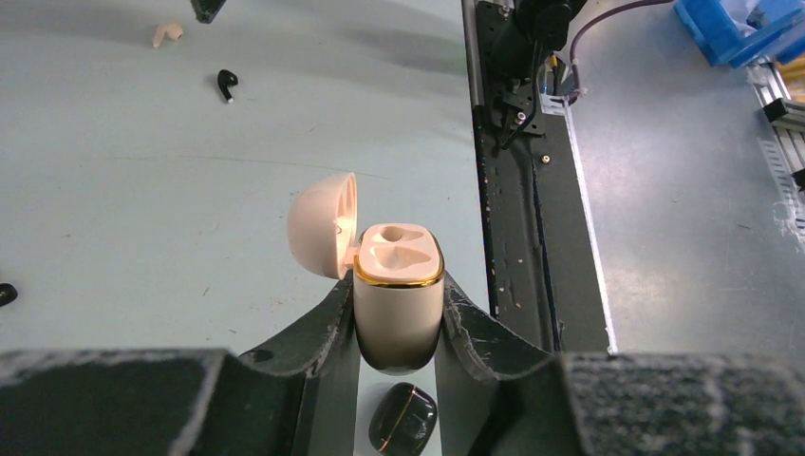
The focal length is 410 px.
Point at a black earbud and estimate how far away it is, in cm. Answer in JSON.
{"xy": [227, 80], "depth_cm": 38.0}
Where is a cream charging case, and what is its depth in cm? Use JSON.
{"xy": [395, 261], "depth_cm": 9.9}
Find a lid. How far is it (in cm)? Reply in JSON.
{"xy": [323, 216], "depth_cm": 9.4}
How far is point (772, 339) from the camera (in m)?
0.46
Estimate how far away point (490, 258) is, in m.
0.40
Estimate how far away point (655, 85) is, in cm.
57.7
